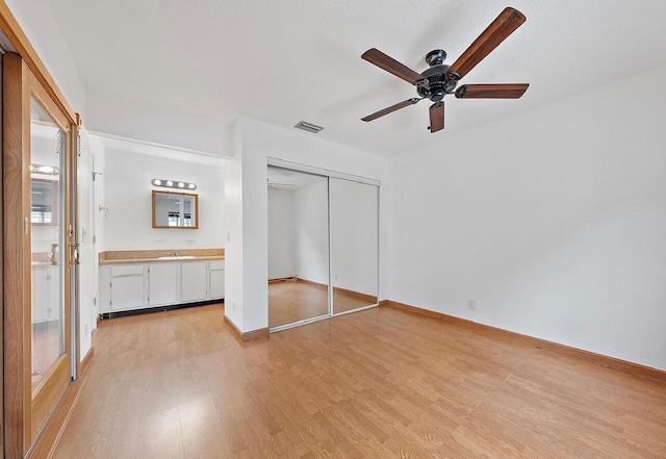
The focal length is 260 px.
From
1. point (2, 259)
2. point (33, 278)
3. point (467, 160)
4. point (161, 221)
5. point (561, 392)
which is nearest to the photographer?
point (2, 259)

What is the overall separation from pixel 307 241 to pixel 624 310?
352cm

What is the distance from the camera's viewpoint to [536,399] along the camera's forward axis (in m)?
1.99

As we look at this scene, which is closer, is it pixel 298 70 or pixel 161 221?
pixel 298 70

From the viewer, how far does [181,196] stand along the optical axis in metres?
4.74

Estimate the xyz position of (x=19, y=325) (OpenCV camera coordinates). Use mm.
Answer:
(-1587, 484, 1311)

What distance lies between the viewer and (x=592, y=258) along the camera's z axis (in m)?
2.58

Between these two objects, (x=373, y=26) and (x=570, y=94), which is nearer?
(x=373, y=26)

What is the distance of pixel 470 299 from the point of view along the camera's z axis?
350 centimetres

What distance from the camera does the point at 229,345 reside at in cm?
293

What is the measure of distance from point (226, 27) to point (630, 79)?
353 cm

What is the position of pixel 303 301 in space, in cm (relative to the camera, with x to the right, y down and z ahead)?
(-47, 114, 411)

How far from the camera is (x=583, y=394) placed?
6.65 feet

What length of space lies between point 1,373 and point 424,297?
164 inches

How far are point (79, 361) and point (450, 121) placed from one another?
4.55 meters

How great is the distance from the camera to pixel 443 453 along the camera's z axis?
148 cm

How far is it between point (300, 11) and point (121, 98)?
7.32ft

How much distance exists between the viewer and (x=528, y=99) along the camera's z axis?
277 cm

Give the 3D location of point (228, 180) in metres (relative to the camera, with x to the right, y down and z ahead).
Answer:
(-1.41, -0.66, 3.50)

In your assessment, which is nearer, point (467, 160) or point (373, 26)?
point (373, 26)

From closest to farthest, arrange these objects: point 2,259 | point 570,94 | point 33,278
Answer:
point 2,259, point 33,278, point 570,94

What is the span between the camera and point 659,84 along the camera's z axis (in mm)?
2256

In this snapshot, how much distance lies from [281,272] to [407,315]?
2.07 metres
